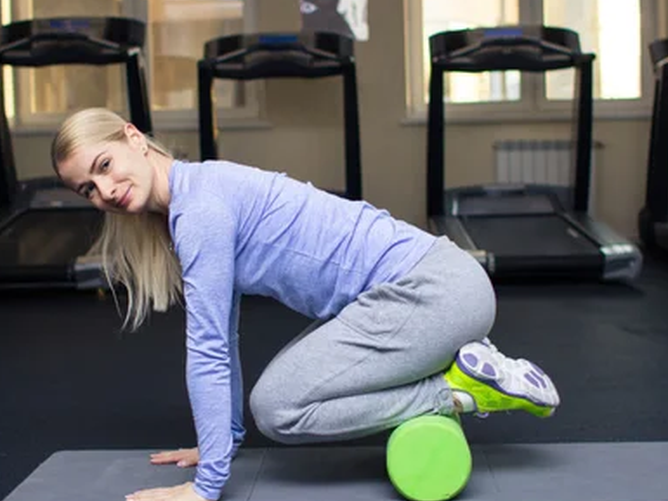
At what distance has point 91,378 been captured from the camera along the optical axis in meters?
3.22

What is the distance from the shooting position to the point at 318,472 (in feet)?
6.99

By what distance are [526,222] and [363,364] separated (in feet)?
13.3

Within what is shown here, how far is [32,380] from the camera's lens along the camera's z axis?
10.5ft

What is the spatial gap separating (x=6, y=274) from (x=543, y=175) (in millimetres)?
3470

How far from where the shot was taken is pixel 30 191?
19.7ft

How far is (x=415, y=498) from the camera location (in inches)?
75.9

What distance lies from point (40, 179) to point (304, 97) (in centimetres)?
177

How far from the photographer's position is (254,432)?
254 centimetres

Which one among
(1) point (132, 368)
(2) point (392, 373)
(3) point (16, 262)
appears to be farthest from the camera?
(3) point (16, 262)

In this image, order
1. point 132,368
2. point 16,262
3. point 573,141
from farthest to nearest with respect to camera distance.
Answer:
1. point 573,141
2. point 16,262
3. point 132,368

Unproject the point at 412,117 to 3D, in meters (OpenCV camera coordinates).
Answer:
(0.51, -0.87, 6.85)

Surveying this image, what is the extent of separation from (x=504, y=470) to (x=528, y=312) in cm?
231

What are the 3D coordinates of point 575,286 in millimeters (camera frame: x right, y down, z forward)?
(1162, 175, 5135)

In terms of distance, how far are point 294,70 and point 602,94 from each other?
2.38 meters

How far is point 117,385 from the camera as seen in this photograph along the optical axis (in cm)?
313

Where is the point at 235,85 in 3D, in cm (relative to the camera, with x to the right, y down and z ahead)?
(-66, -109, 699)

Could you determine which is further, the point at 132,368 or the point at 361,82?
the point at 361,82

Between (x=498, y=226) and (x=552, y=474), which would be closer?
(x=552, y=474)

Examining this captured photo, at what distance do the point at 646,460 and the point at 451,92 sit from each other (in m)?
5.06

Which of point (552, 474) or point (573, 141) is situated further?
point (573, 141)

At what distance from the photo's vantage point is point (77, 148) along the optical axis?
6.06ft

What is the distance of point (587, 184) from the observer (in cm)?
601
